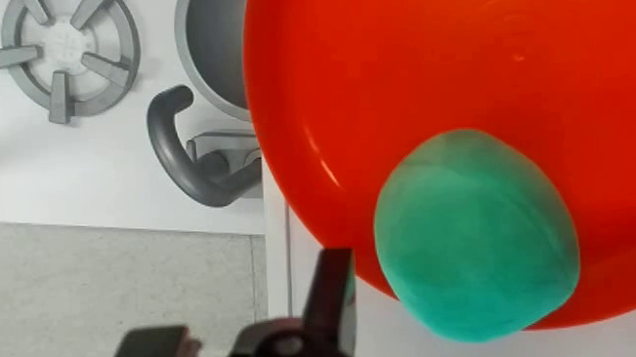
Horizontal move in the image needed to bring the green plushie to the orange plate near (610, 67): right.
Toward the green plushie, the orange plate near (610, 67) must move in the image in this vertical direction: down.
